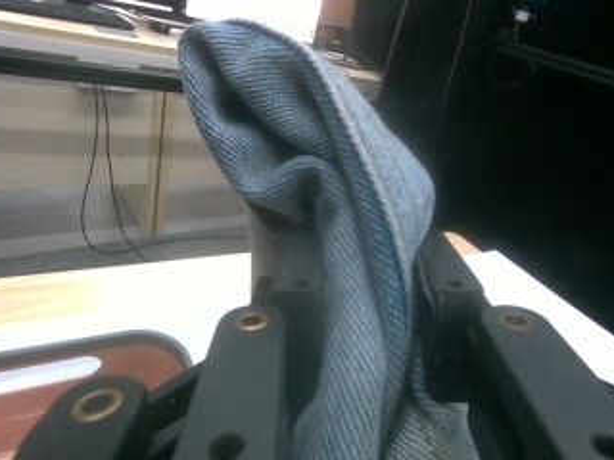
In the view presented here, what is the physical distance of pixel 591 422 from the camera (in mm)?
50

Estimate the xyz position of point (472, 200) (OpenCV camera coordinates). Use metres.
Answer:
(0.627, -0.112, 1.548)

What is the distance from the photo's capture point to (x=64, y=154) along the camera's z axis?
1.32 metres

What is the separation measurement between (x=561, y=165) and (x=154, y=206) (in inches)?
56.26

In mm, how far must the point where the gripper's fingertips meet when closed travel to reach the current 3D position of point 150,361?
261

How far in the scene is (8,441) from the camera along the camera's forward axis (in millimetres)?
304

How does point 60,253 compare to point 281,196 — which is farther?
point 60,253

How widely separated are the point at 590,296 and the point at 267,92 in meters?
1.41

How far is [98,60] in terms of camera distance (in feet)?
3.83

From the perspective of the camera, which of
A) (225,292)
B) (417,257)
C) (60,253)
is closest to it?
(417,257)

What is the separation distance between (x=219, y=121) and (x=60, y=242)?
1621mm

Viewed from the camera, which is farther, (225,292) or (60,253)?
(60,253)

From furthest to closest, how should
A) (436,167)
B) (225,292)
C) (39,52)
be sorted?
(436,167), (39,52), (225,292)

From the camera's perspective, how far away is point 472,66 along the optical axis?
1.51 m

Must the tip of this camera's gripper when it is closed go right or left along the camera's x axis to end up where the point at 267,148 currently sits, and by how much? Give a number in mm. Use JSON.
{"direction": "left", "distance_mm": 23}

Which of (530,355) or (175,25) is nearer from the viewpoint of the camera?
(530,355)

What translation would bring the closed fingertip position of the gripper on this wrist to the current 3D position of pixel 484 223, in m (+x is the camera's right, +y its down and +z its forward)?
(0.640, -0.032, 1.395)

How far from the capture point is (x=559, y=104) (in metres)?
1.27

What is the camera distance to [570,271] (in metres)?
1.24

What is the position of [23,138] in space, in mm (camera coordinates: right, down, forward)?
(-827, -267, 1238)

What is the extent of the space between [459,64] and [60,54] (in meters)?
1.25

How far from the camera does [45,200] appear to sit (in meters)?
1.66

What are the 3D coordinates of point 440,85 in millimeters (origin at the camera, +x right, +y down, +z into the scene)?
(492, -533, 1512)

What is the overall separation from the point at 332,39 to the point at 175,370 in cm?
190.4

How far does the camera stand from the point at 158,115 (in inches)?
56.39

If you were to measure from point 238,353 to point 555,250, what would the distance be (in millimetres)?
1458

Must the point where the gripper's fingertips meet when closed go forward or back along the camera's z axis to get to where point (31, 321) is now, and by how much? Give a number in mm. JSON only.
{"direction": "forward", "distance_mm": 315}
